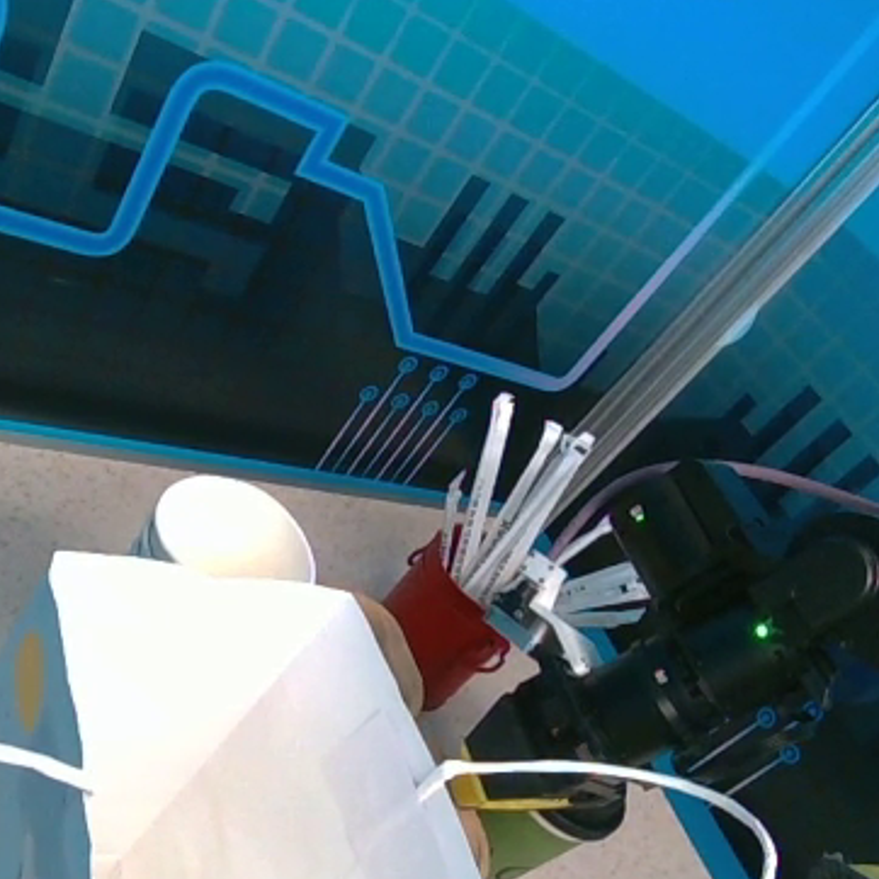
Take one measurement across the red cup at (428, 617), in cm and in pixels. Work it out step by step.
Actual size: about 8.8 cm
Edges: (403, 578), (467, 678)
Apparent size = sqrt((467 - 403)^2 + (678 - 578)^2) = 119 px
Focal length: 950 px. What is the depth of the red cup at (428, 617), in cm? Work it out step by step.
Depth = focal length * actual size / apparent size = 950 * 8.8 / 119 = 70.3 cm
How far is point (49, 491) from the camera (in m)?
0.673
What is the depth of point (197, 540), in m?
0.486
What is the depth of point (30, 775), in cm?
26.0
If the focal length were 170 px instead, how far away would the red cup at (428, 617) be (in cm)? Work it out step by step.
Depth = focal length * actual size / apparent size = 170 * 8.8 / 119 = 12.6 cm
